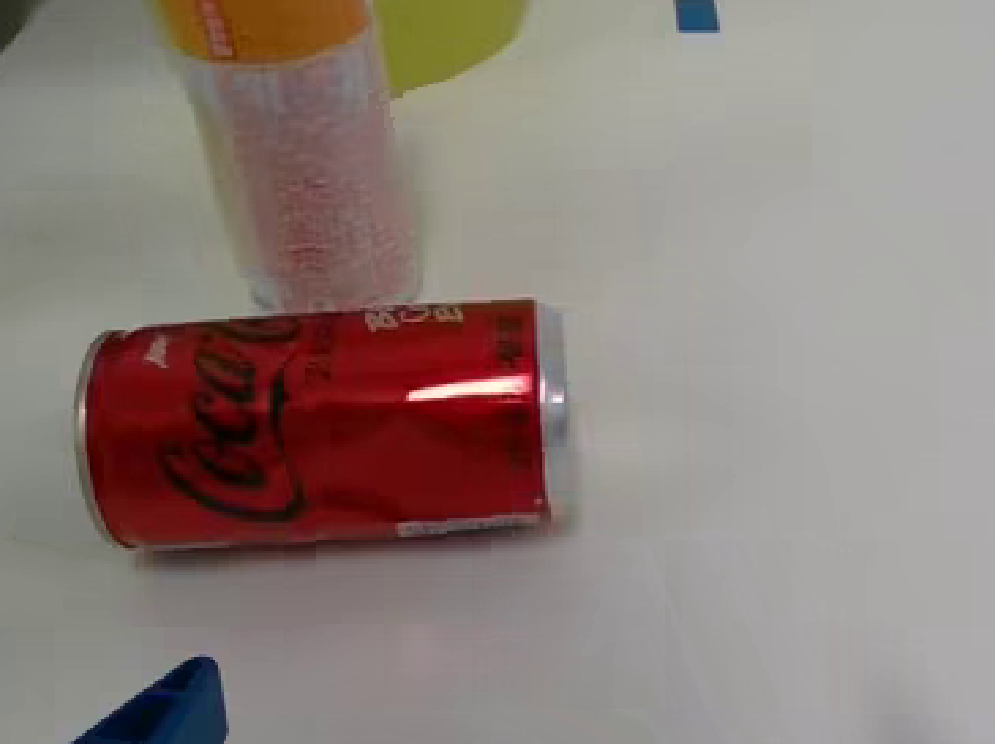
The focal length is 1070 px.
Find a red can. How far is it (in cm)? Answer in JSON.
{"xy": [383, 423], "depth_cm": 22.8}
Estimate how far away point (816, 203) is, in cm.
36.7
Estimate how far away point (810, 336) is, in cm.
31.4
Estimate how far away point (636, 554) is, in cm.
25.6
